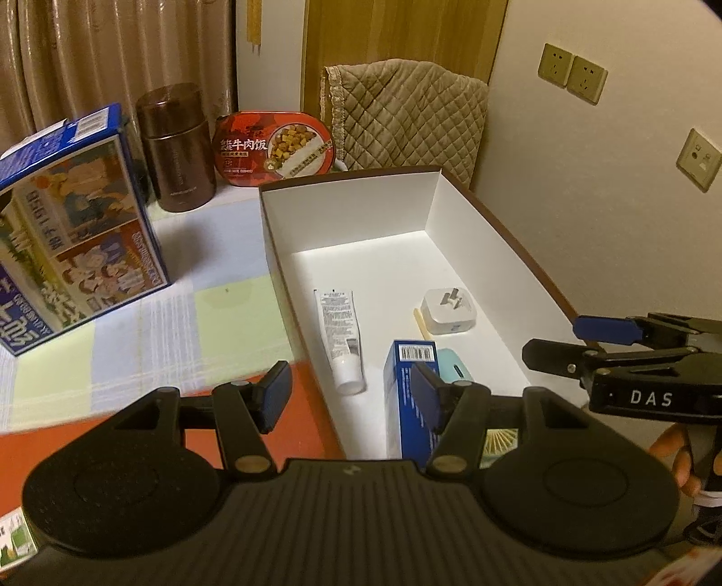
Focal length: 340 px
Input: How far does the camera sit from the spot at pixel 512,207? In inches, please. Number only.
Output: 31.7
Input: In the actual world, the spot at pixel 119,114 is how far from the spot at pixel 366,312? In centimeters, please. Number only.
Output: 35.6
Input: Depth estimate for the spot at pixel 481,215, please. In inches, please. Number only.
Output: 14.6
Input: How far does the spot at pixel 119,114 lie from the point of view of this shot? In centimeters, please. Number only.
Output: 24.5
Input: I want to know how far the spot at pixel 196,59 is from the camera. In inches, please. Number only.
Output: 40.1
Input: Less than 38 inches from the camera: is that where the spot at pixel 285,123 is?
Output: Yes
